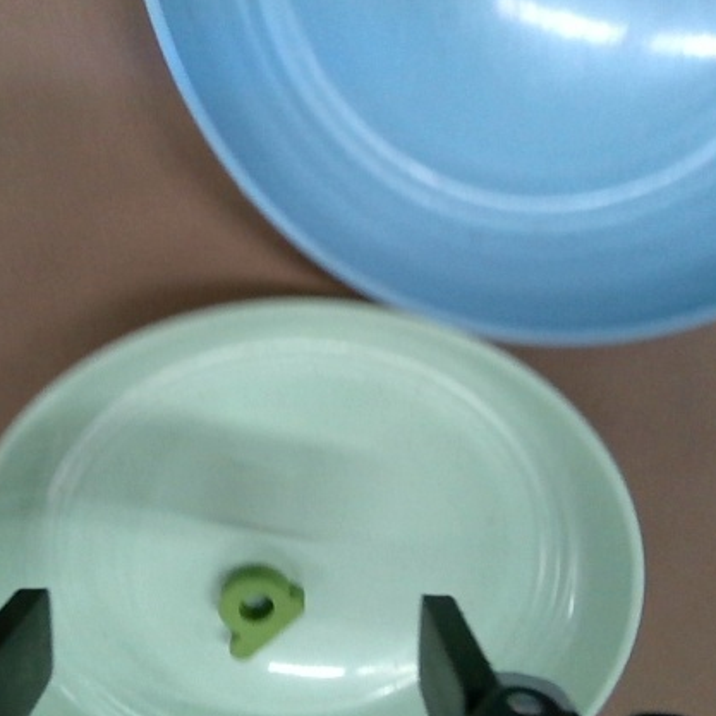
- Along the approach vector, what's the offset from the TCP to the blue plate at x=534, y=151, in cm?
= 0.8
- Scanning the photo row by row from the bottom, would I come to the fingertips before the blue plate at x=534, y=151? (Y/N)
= Y
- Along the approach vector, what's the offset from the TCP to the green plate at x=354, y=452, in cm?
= 3.3
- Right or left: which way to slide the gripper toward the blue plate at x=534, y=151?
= right
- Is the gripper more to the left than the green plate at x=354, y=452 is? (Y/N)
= Y
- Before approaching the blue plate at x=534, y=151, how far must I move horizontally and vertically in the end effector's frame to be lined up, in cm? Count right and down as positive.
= 7.3, -11.7
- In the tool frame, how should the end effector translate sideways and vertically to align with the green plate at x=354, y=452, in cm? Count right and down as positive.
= 3.2, -3.8
